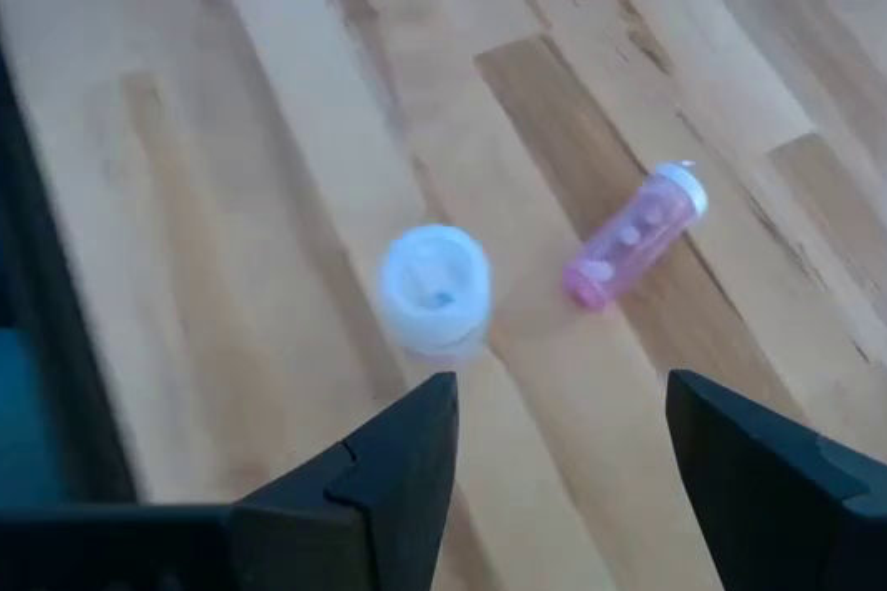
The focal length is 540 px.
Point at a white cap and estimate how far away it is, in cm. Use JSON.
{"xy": [436, 268], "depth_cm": 15.7}
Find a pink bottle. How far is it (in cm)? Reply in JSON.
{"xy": [666, 207], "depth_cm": 20.5}
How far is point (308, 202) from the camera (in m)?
0.22
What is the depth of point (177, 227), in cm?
21.3
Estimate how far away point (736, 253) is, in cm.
23.2
